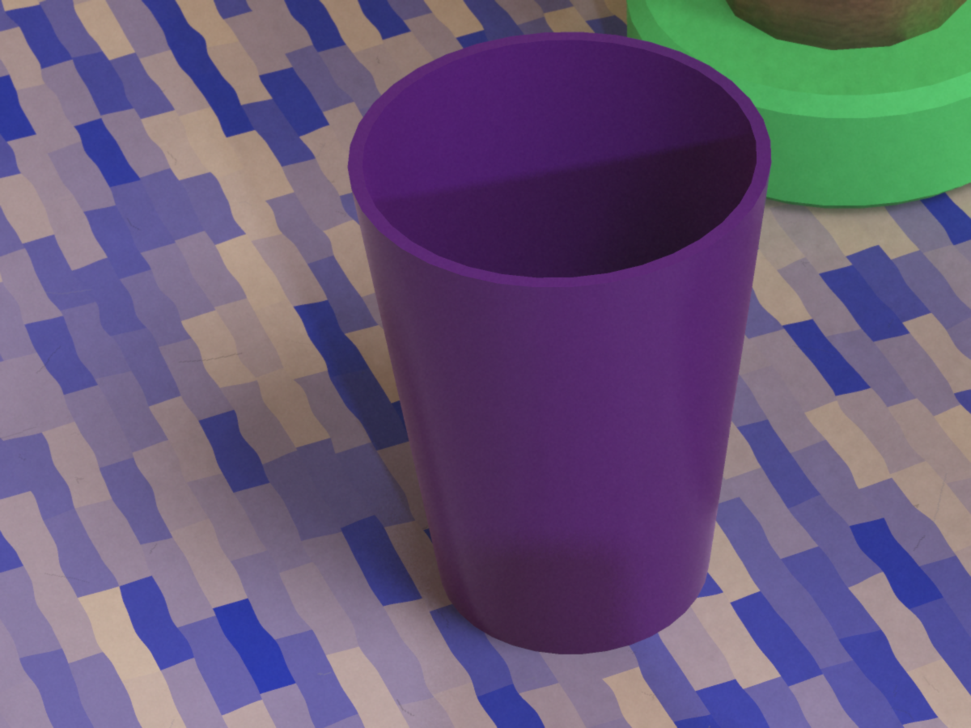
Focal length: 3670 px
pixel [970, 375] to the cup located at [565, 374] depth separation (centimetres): 13.1
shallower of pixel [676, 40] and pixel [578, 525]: pixel [578, 525]
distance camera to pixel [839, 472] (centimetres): 84.4
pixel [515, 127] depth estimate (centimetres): 79.3
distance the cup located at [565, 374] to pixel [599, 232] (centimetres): 7.8
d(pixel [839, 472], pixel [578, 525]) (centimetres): 9.6
